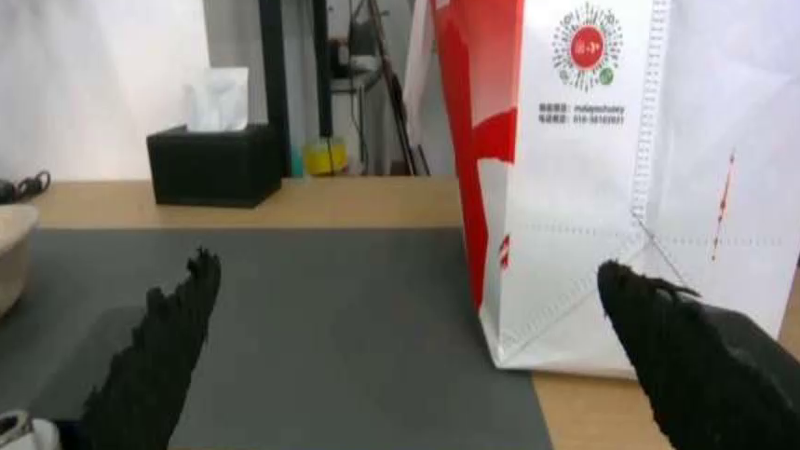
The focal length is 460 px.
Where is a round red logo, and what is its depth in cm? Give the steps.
Position in the image: (586, 48)
Endpoints: (570, 47), (604, 47)
Span in the image = 604 − 570 = 34 px
Physical span ≈ 2.3 cm
Distance from the camera = focal length × physical span ÷ span in the image = 460 × 2.3 ÷ 34 = 31.1 cm
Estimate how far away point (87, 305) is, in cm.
52.7
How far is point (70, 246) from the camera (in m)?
0.669
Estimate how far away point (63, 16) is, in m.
0.917
